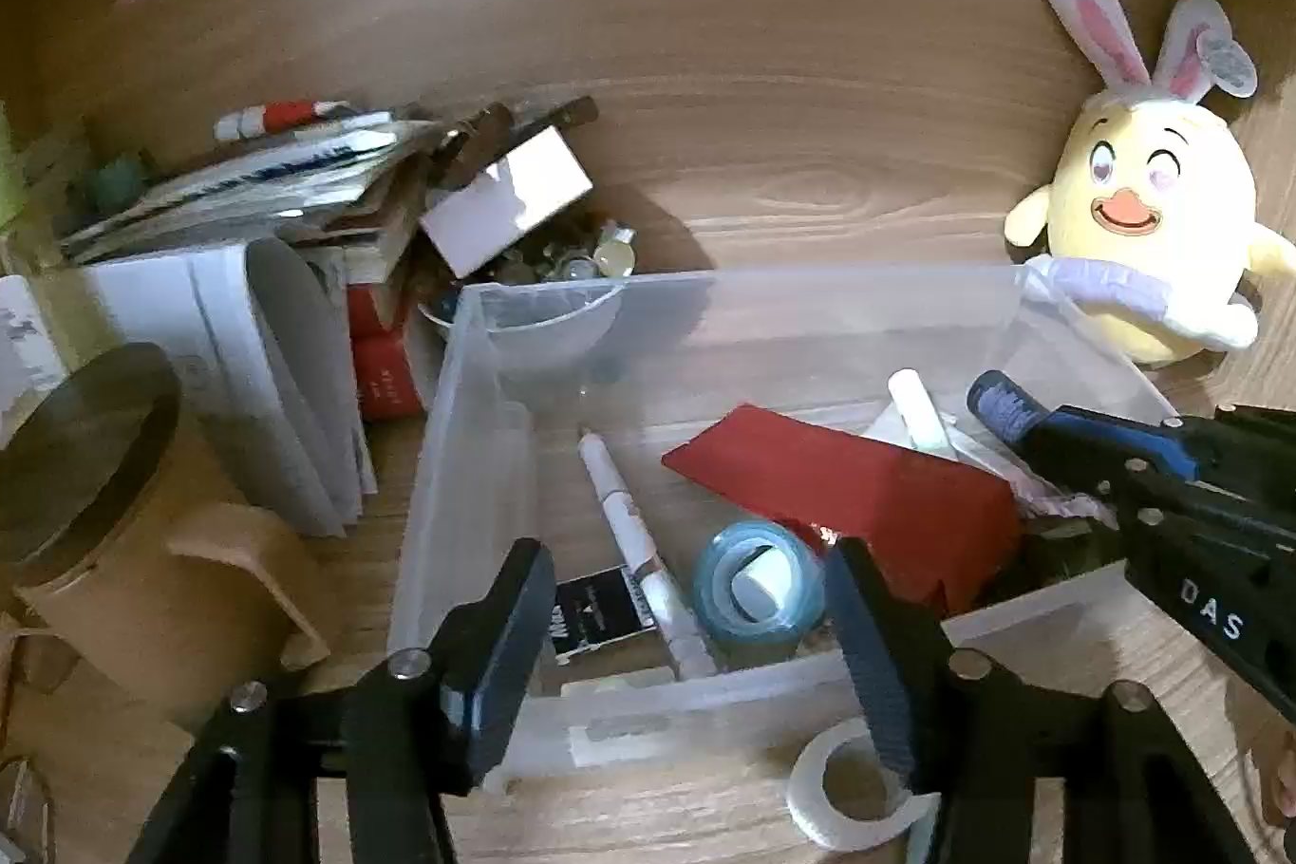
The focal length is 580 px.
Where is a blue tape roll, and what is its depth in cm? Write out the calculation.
Position in the image: (759, 578)
Edges: (758, 519), (758, 644)
Apparent span = 644 - 519 = 125 px
Real span ≈ 3.8 cm
Depth = focal length · real span / apparent span = 580 · 3.8 / 125 = 17.6 cm
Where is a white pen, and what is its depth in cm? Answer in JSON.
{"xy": [635, 540], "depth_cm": 19.1}
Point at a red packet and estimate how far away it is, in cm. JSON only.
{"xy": [863, 493], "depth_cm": 18.9}
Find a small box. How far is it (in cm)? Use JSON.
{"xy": [512, 198], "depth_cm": 23.0}
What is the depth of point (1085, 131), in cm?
28.2
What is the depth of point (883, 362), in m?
0.266
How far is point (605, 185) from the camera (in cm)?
30.8
